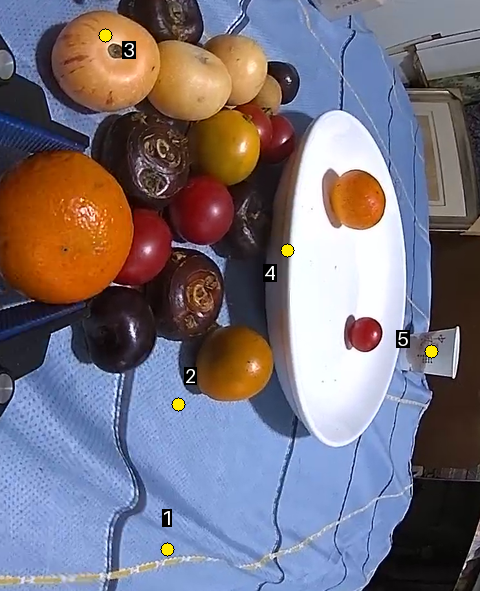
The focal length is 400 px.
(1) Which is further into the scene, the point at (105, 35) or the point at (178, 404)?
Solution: the point at (178, 404)
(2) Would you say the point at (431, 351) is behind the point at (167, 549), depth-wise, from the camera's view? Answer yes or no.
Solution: yes
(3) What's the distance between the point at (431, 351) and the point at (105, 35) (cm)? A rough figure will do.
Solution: 54 cm
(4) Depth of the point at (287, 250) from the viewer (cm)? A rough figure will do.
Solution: 20 cm
